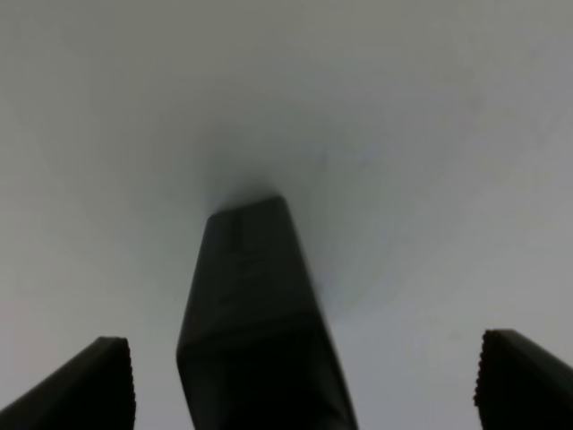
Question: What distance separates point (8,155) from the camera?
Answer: 20.6 cm

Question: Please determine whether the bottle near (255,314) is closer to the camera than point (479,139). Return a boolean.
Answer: true

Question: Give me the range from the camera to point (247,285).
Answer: 14.6 cm

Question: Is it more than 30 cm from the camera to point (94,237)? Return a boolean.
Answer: false

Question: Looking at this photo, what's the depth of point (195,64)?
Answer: 20.4 cm

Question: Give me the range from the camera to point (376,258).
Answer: 23.4 cm

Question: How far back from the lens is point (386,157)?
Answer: 22.2 cm

